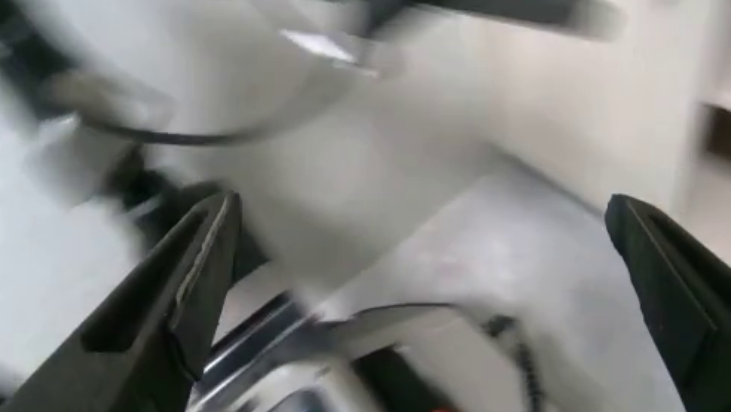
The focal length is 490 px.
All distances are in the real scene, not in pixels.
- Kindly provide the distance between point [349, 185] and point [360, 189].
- 2.6 centimeters
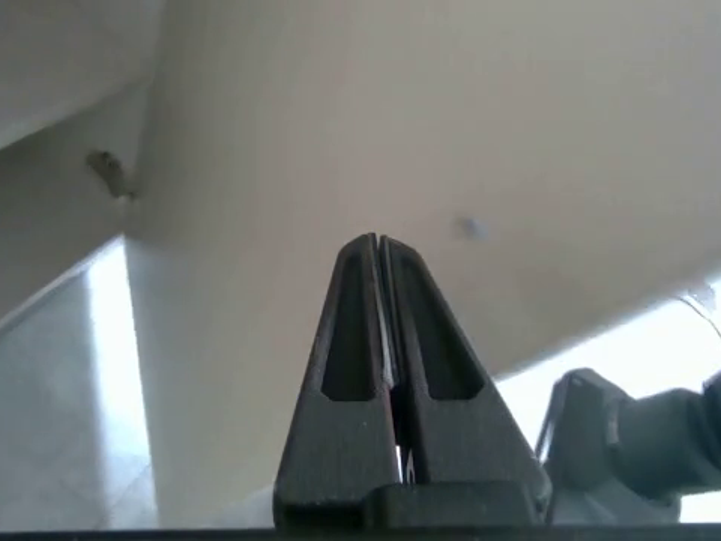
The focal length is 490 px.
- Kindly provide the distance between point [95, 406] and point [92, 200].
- 28.2 centimeters
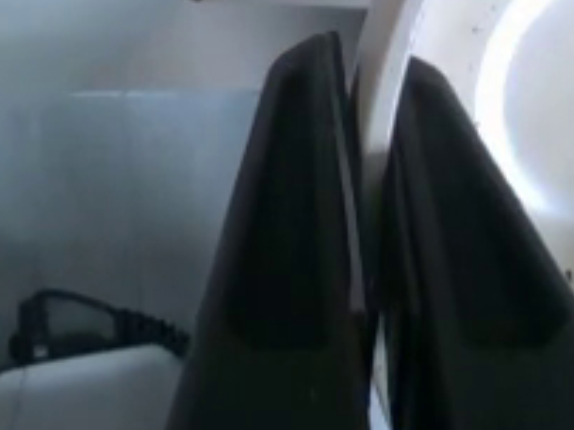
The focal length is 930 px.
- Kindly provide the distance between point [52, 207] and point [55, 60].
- 37.0 centimeters
